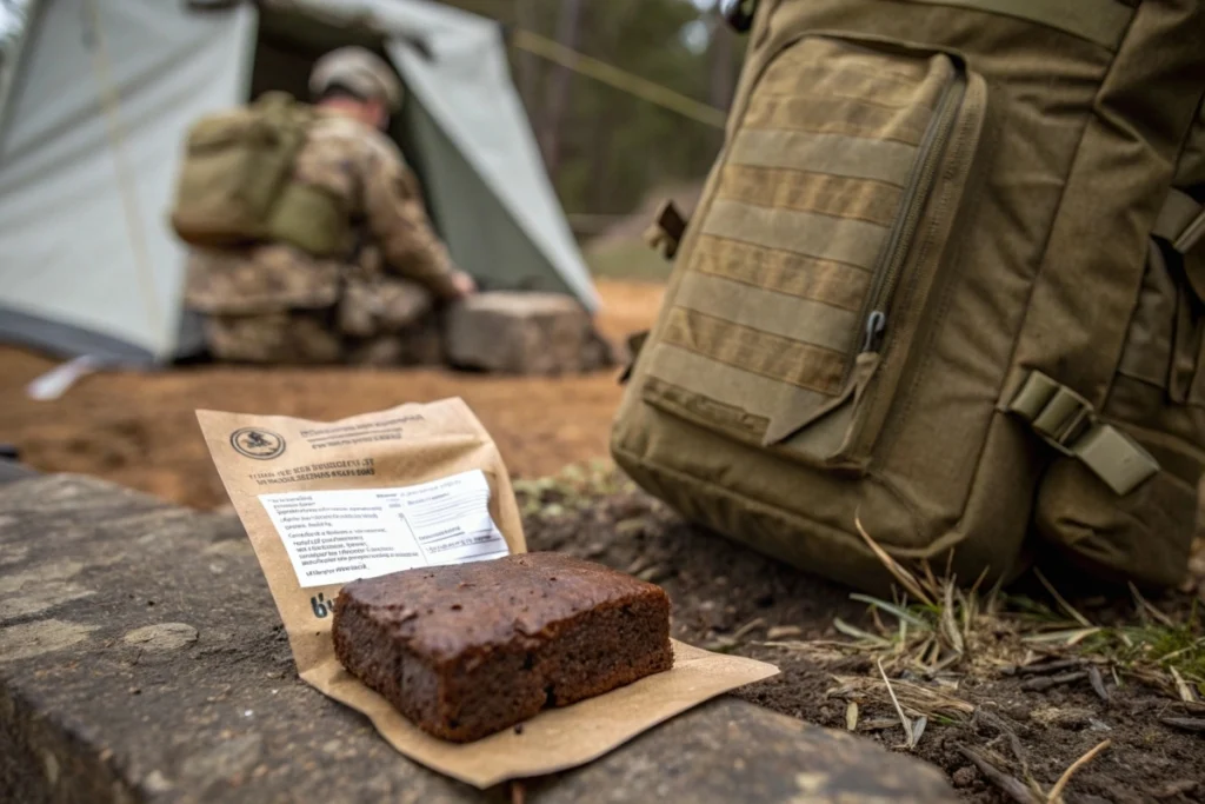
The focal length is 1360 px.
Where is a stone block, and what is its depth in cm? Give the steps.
Pixel: (524, 334)
Opposite edges: (444, 327), (608, 344)
Size in pixels = √((608 - 444)² + (344 - 327)²) = 165 px
True size ≈ 44.4 cm
Depth = focal length · true size / size in pixels = 1360 · 44.4 / 165 = 366.0 cm
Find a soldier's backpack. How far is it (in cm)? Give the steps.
Pixel: (254, 183)
Opposite edges: (188, 134), (346, 250)
Size in pixels = √((346 - 188)² + (250 - 134)²) = 196 px
True size ≈ 48.1 cm
Depth = focal length · true size / size in pixels = 1360 · 48.1 / 196 = 333.8 cm
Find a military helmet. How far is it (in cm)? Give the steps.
Pixel: (357, 74)
Opposite edges: (313, 65), (400, 87)
Size in pixels = √((400 - 313)² + (87 - 65)²) = 90 px
True size ≈ 24.6 cm
Depth = focal length · true size / size in pixels = 1360 · 24.6 / 90 = 371.7 cm
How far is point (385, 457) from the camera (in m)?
1.570
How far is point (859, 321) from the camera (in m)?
1.596
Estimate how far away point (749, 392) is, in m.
1.640
